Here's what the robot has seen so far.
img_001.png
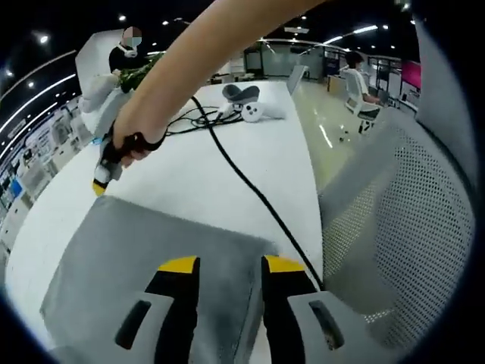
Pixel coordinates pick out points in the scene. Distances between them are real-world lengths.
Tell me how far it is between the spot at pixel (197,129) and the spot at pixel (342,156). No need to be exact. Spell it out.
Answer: One hundred ninety-nine centimetres.
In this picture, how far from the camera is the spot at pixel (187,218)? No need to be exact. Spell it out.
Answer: Twenty-two centimetres.
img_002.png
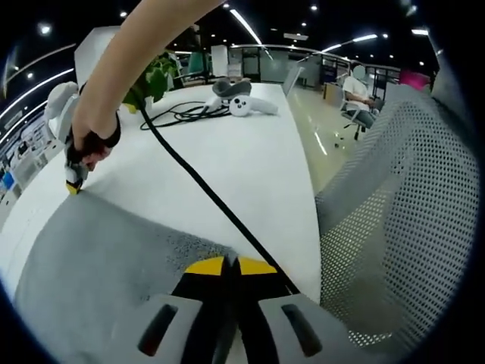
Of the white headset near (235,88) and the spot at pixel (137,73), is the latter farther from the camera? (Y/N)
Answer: N.
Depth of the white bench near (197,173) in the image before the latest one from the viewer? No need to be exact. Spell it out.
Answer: Thirty centimetres.
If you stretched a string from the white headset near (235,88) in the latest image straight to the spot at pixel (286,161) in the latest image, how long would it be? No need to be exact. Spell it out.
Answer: Forty-three centimetres.
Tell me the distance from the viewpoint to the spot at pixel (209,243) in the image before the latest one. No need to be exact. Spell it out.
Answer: Nineteen centimetres.
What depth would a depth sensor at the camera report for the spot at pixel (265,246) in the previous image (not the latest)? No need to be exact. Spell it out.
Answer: Eighteen centimetres.
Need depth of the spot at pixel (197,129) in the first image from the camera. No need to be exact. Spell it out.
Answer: Forty-seven centimetres.
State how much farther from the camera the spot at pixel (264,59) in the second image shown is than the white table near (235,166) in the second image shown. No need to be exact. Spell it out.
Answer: Four hundred thirty-nine centimetres.
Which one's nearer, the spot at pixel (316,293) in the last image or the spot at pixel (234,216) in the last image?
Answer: The spot at pixel (316,293) in the last image.
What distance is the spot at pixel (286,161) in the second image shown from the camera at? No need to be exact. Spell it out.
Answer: Twenty-four centimetres.
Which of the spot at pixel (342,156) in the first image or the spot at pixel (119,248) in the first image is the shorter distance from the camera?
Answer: The spot at pixel (119,248) in the first image.
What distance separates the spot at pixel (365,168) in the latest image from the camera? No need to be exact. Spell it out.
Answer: Twelve centimetres.
